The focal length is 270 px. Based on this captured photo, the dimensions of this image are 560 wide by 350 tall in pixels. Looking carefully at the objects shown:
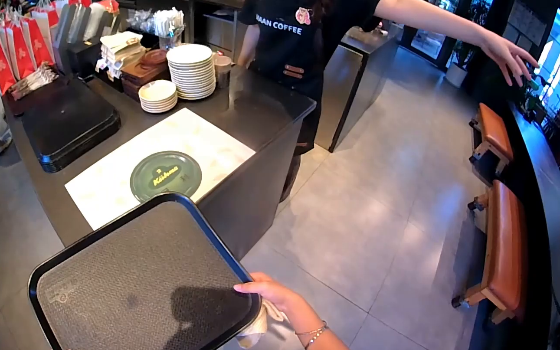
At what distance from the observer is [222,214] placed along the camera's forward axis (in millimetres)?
782

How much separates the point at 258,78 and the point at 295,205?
3.296ft

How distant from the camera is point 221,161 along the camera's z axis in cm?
67.8

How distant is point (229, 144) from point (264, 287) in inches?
16.68

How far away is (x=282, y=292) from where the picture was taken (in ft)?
1.39

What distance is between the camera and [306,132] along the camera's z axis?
3.775 ft

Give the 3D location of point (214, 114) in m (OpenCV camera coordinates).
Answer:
(-0.206, -0.193, 0.818)

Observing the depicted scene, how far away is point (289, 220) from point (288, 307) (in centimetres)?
127.6

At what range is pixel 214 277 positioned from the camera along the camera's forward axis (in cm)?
43.4

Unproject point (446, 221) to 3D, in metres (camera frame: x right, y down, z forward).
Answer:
(1.490, 0.399, 1.999)

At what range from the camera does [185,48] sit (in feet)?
2.58

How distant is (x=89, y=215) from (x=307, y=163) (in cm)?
177.1

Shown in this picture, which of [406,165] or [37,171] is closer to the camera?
[37,171]

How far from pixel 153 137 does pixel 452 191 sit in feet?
8.63

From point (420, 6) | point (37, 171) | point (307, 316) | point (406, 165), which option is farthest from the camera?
point (406, 165)

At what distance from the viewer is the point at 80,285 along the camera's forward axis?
1.137ft

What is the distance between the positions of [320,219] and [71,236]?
1489 mm

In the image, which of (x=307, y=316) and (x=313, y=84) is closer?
(x=307, y=316)

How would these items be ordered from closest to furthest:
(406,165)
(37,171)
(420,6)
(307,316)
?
(307,316)
(420,6)
(37,171)
(406,165)

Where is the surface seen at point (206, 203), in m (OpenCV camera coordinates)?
(-0.181, 0.070, 0.634)

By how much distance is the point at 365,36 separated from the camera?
6.965 feet

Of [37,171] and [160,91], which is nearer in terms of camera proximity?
[37,171]

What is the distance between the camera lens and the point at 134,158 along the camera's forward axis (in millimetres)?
633
